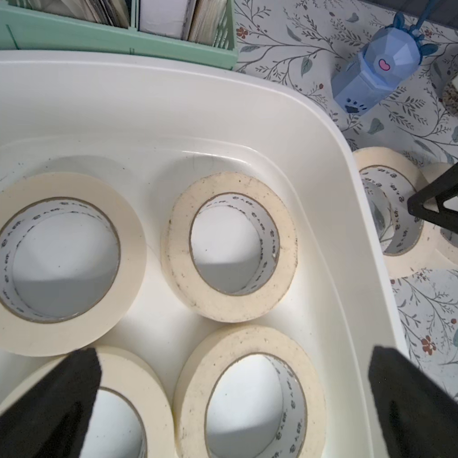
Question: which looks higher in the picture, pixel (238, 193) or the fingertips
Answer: In the picture, pixel (238, 193) appears higher than the fingertips.

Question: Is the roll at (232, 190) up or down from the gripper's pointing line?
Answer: You'd move down.

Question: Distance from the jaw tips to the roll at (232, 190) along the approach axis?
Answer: 0.175 metres more.

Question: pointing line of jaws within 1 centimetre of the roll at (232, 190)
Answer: Nope

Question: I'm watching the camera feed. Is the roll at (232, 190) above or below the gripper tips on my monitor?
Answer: The roll at (232, 190) appears above the gripper tips in the shot.

